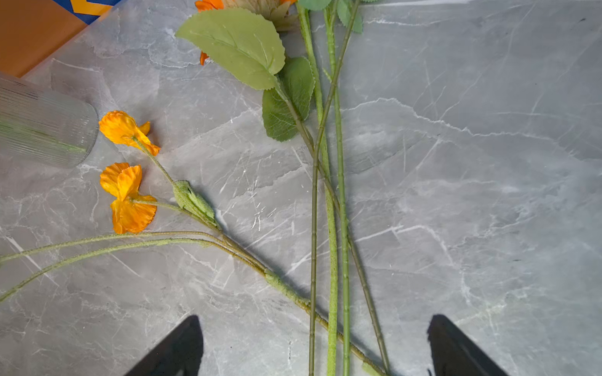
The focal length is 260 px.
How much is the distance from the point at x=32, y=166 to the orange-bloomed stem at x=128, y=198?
About 21.4 centimeters.
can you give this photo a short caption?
flower stems on grey marble
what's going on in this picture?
a few flower stems, some with orange blooms and green leaves, lie across a grey marble-look surface next to a clear ribbed glass, with two dark gripper tips at the bottom edge.
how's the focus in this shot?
the stems and surface are fairly clear, but the dark tips at the bottom are blurry.
